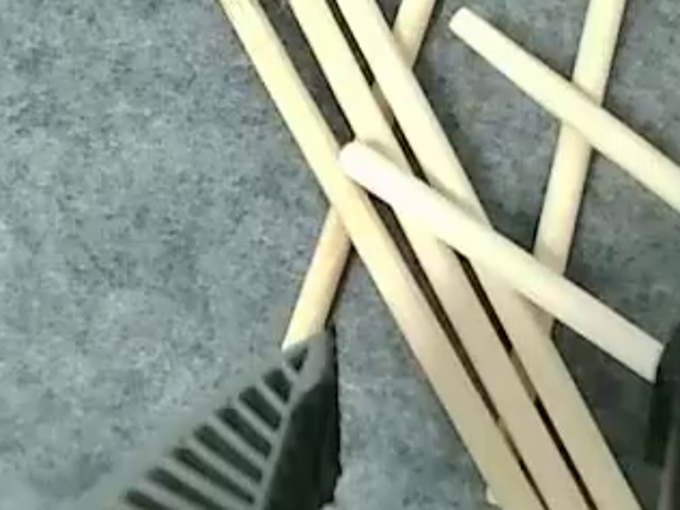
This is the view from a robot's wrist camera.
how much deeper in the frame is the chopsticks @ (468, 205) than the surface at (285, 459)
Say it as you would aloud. Five centimetres.
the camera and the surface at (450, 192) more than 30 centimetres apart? No.
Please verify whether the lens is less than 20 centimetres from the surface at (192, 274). Yes.
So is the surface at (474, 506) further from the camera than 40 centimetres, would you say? No.
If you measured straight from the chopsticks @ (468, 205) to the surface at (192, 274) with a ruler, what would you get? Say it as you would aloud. Five centimetres.
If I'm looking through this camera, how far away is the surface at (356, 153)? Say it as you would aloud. Fifteen centimetres.
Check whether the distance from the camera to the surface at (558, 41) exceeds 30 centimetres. No.
